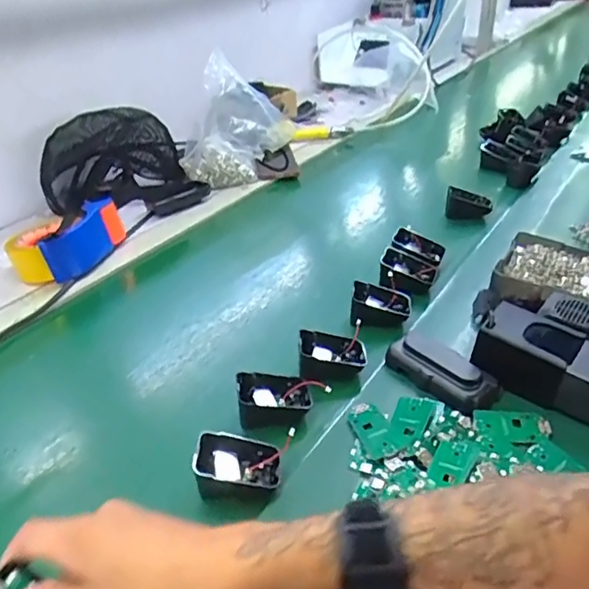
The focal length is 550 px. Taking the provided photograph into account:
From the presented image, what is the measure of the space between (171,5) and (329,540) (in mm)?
1636

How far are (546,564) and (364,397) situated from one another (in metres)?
0.291

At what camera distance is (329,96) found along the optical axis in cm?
147.4

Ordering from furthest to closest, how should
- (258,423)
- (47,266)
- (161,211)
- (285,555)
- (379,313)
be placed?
(161,211)
(47,266)
(379,313)
(258,423)
(285,555)

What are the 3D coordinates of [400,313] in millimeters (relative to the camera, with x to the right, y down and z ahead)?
(120, 22, 621)

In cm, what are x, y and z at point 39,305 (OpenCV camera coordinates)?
(-32.0, 1.4, 68.4)

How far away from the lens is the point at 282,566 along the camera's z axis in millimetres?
286

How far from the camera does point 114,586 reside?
29.3cm

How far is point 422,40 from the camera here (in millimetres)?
1413

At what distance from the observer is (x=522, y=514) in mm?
282

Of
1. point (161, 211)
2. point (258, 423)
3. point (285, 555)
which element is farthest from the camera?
point (161, 211)

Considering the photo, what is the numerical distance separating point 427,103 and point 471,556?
122.9cm

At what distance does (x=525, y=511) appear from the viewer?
28.4 cm

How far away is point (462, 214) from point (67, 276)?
0.579 metres

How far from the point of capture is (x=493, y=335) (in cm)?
50.8

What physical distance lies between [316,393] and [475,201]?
0.473m

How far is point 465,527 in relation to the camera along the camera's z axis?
28.8cm

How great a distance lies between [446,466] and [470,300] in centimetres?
26.8

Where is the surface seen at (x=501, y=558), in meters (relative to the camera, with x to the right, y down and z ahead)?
(0.106, 0.135, 0.278)

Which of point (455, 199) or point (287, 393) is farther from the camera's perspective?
point (455, 199)

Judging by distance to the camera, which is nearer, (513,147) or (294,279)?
(294,279)

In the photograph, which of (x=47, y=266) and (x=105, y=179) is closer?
(x=47, y=266)

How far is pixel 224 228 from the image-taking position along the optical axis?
0.978m
